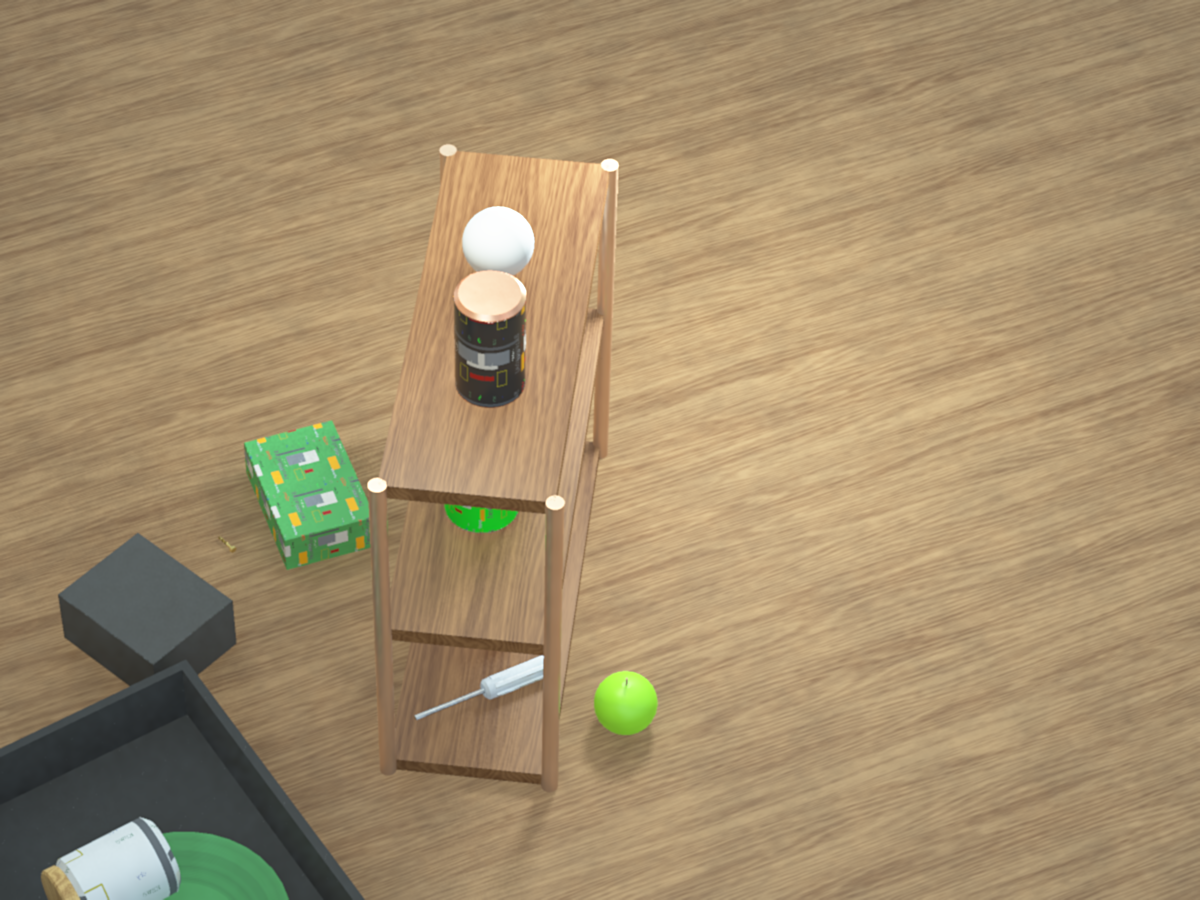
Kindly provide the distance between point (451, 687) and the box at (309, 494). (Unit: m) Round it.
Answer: 0.3 meters
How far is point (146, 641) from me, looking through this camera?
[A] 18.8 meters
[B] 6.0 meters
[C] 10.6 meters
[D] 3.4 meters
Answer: D
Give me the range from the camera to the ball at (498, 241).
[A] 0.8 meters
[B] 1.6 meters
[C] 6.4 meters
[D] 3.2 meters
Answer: D
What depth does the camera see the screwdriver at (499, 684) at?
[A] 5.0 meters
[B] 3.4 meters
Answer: B
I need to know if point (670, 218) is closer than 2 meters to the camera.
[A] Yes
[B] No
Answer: B
